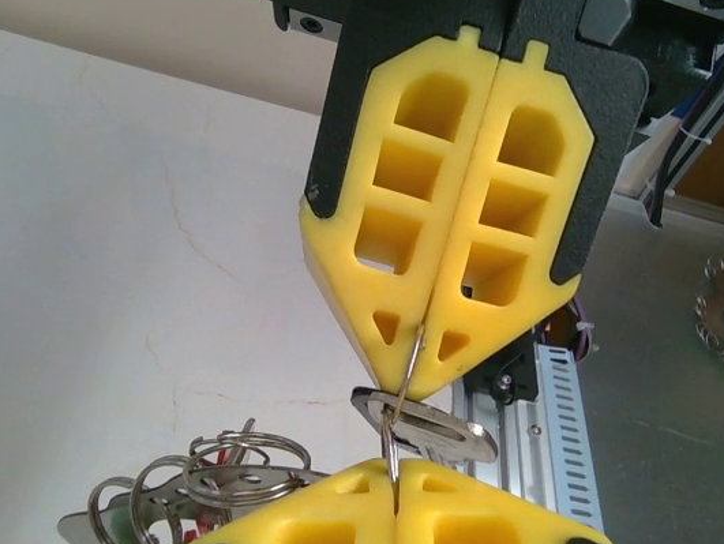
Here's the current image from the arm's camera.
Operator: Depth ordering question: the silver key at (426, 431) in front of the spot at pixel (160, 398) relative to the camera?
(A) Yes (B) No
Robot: A
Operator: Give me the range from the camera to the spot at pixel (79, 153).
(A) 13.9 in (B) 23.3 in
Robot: B
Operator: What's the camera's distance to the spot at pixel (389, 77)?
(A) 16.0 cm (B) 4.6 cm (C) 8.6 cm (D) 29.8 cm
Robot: C
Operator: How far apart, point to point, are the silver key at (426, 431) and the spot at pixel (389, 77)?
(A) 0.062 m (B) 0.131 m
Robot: A
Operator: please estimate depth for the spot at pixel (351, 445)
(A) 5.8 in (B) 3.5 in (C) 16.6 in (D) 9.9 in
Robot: C
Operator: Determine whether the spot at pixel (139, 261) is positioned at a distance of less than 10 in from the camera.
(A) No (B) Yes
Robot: A
